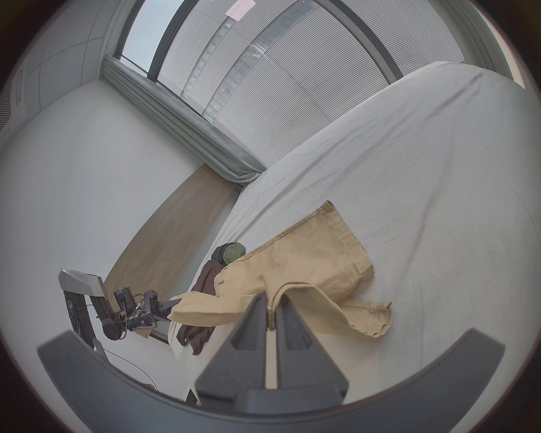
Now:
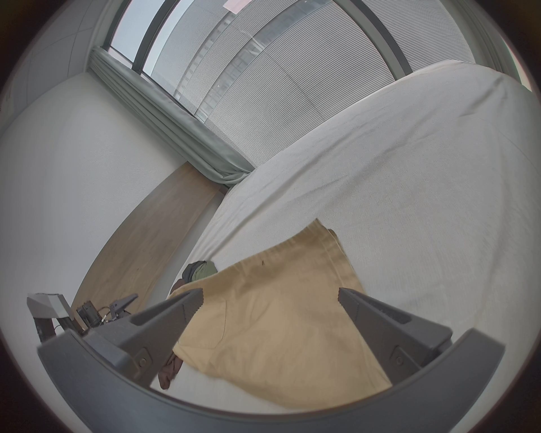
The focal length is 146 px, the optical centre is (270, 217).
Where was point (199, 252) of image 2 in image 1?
[223, 239]
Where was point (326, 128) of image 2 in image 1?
[328, 132]
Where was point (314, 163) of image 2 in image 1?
[319, 161]
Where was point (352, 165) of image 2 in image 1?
[345, 161]
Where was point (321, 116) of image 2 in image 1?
[324, 120]
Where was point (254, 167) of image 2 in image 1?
[265, 168]
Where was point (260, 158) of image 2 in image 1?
[270, 159]
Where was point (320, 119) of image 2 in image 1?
[323, 123]
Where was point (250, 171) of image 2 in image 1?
[262, 171]
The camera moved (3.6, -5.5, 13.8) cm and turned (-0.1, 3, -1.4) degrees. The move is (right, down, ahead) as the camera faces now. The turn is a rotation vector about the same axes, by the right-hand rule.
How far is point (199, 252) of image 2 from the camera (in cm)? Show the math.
In image 1: (223, 239)
Lens distortion: too large to triangulate
Estimated depth ≈ 72.2 cm
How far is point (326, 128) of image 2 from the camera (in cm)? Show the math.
In image 1: (328, 132)
Lens distortion: too large to triangulate
Estimated depth ≈ 62.8 cm
